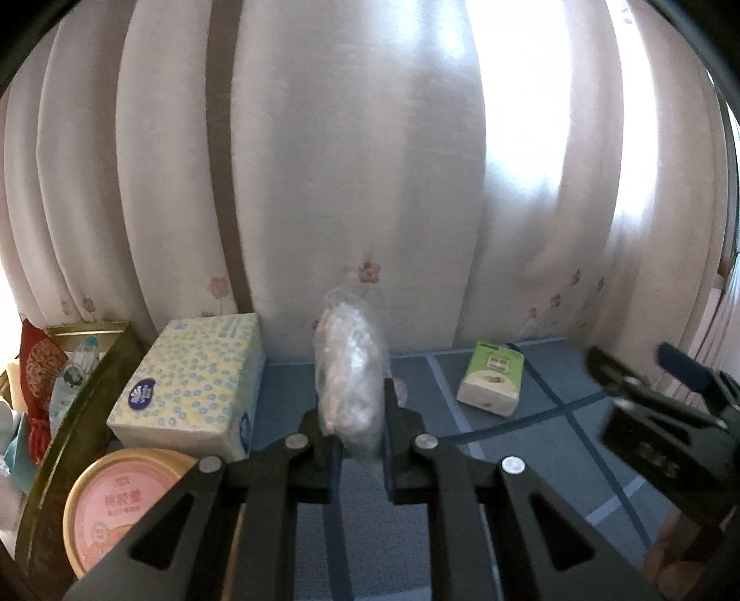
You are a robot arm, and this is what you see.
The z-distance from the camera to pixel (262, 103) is 0.143 m.
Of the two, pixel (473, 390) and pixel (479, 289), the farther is pixel (479, 289).
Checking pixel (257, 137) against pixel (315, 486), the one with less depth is pixel (315, 486).
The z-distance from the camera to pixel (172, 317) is 0.229 m.
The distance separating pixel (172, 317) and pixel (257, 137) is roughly 0.182 m.
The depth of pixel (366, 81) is 0.140 m.
